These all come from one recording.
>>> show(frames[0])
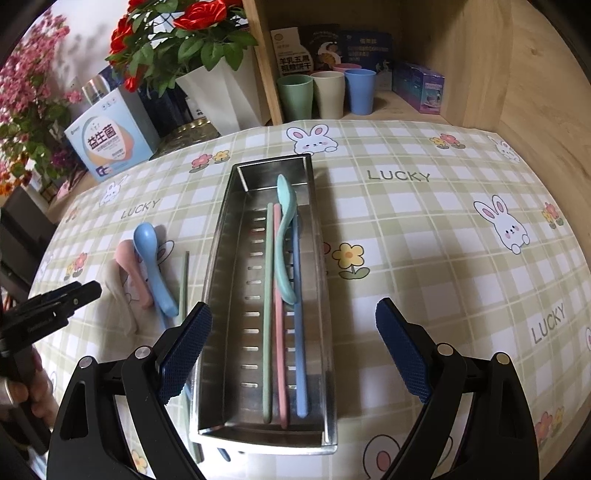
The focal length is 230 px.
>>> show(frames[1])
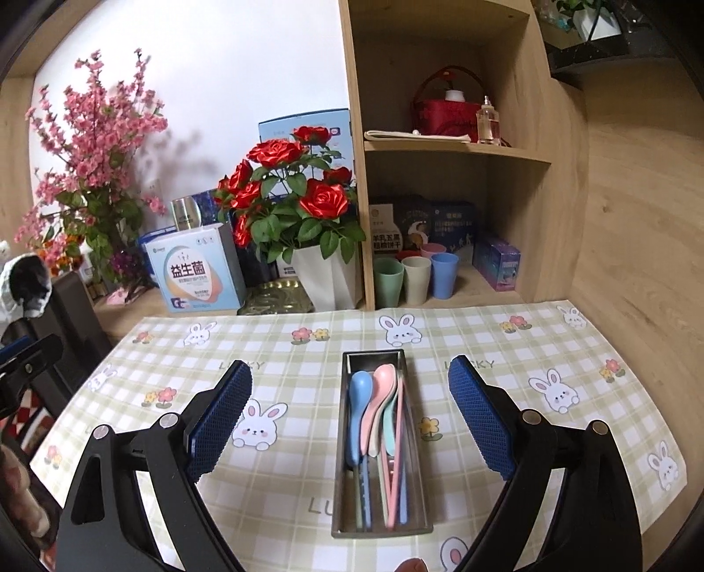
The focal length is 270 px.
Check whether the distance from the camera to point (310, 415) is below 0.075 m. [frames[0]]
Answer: No.
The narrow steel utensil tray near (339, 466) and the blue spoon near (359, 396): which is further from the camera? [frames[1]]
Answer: blue spoon
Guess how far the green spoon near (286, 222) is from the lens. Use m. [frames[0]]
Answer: 0.220
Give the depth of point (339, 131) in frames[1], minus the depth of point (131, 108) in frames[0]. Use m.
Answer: 0.274
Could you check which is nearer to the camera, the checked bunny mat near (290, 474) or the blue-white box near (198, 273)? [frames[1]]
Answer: checked bunny mat
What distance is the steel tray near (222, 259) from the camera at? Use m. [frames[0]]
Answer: 0.200
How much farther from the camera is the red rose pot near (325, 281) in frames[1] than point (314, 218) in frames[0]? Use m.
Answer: 0.384
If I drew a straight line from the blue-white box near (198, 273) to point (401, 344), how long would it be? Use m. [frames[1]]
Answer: 0.558
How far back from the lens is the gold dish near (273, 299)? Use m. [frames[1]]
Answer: 0.745
